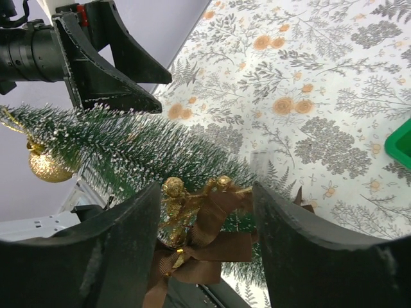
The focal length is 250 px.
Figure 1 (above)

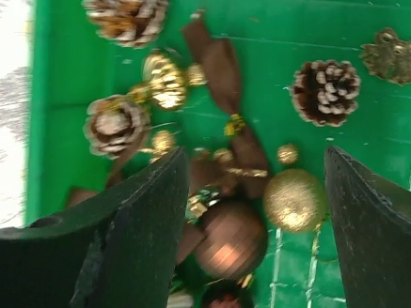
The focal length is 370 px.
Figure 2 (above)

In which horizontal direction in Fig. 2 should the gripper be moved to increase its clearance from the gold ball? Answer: left
